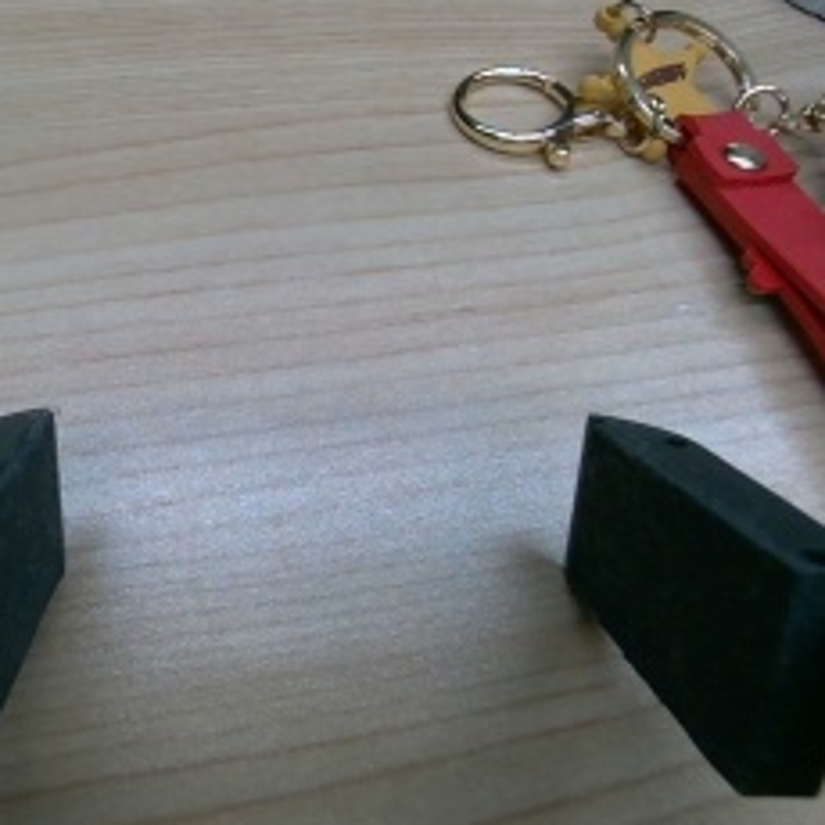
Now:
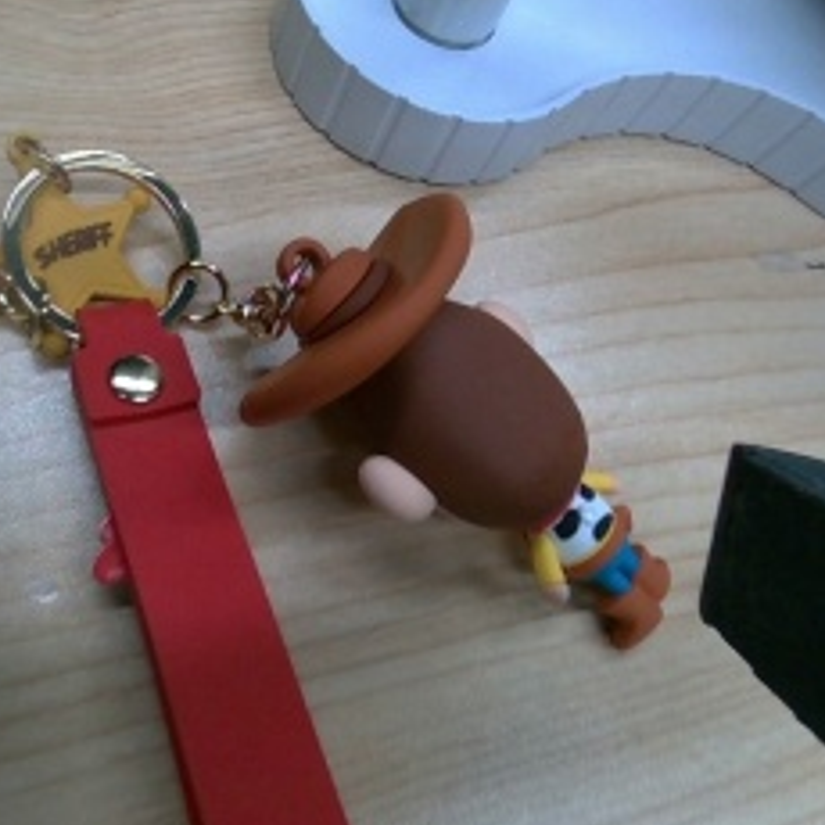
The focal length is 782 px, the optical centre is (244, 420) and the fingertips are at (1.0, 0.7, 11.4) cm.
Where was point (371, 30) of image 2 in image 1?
out of view
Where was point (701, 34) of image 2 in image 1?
out of view
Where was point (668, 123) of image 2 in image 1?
out of view
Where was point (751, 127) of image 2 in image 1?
out of view
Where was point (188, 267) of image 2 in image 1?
[753, 92]
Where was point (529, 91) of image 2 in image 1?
out of view
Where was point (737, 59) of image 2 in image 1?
out of view
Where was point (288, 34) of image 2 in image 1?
out of view
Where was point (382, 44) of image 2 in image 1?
out of view
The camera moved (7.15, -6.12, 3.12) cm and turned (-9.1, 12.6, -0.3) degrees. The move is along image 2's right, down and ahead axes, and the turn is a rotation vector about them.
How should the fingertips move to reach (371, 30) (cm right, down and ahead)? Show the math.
Match in image 1: out of view, so can't triangulate
Estimated depth ≈ 13.5 cm
Right of the camera = (x - centre x) * depth / focal length = (371 - 244) * 13.5 / 782 = 2.2 cm
Down from the camera = (y - centre y) * depth / focal length = (30 - 420) * 13.5 / 782 = -6.7 cm
From the fingertips = (right, down, depth) - fingertips = (2.2, -6.7, 13.5) - (1.0, 0.7, 11.4) = (1.2, -7.4, 2.1) cm
Is that point where the fingertips would close? no
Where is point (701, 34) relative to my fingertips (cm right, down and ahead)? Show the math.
Match in image 1: out of view, so can't triangulate
Estimated depth ≈ 15.3 cm
Right of the camera ≈ 9.0 cm
Down from the camera ≈ -7.7 cm
From the fingertips = (right, down, depth) - fingertips = (9.0, -7.7, 15.3) - (1.0, 0.7, 11.4) = (8.0, -8.4, 3.9) cm
Is that point where the fingertips would close? no
